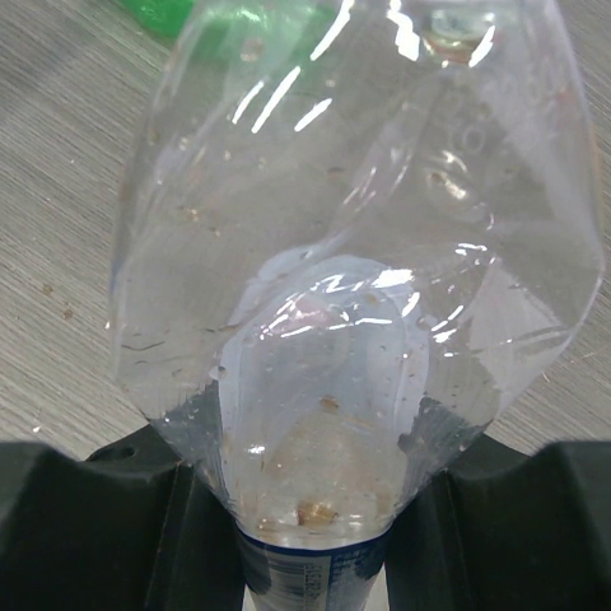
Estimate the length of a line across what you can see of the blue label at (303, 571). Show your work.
Actual size ≈ 2.2 cm
Opposite edges: (245, 571), (376, 573)
Size in pixels = √((376 − 245)² + (573 − 571)²) = 131 px
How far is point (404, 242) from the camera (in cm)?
29.7
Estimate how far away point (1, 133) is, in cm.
27.2
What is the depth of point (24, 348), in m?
0.252
